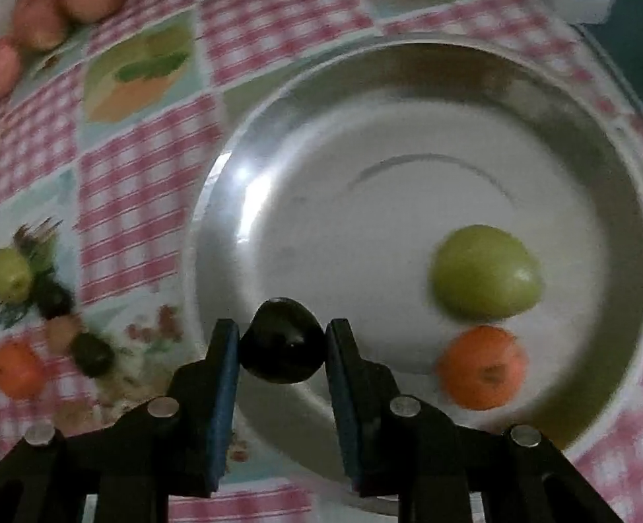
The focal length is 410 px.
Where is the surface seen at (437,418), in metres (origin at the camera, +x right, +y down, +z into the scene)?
(0.025, 0.034, 0.080)

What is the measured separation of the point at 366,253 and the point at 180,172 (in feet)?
0.42

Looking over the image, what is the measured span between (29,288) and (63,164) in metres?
0.11

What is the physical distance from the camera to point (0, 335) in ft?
0.78

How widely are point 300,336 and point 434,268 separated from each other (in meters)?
0.08

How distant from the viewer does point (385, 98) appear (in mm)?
213

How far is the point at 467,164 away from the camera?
0.663ft

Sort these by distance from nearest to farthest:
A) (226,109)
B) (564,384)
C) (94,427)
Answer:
(564,384) → (94,427) → (226,109)

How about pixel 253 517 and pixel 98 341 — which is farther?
pixel 98 341

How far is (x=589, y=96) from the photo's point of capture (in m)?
0.20

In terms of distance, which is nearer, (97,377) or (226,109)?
(97,377)

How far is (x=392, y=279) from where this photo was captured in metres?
0.20

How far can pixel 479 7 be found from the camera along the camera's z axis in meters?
0.23

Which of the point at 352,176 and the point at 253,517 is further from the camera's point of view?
the point at 352,176

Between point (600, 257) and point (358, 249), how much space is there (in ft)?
0.41

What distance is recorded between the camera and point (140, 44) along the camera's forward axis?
286mm

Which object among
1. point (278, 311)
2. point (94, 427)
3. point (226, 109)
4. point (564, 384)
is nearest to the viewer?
point (278, 311)

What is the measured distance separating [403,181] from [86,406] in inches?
9.03

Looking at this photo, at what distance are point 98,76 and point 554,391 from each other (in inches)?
15.53

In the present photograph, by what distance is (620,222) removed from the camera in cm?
15.8

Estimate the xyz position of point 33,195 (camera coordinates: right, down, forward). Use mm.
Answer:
(-234, -50, 267)

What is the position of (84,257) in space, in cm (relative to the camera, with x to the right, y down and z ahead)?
(-15.8, 0.0, 23.8)

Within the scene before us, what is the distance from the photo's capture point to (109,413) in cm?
20.4
